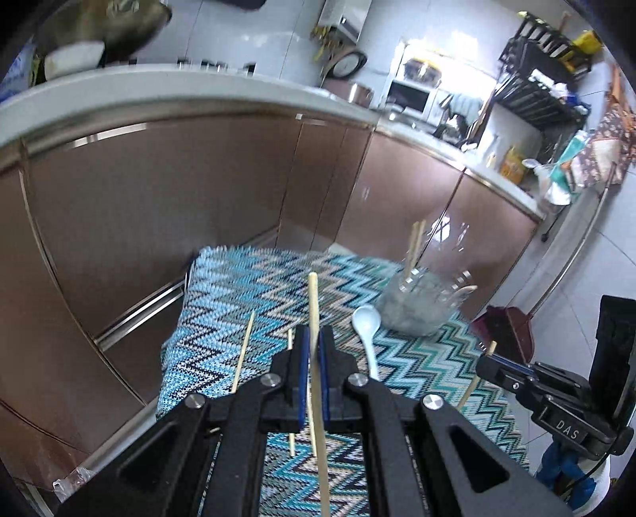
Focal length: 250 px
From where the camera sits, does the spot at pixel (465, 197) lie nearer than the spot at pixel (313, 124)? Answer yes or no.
no
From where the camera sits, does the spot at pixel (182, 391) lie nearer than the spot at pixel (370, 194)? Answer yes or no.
yes
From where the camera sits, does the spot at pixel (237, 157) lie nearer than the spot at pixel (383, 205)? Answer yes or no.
yes
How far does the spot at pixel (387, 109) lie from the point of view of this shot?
Depth: 96.3 centimeters.
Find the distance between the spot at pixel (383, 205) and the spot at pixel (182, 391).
110.0 centimeters
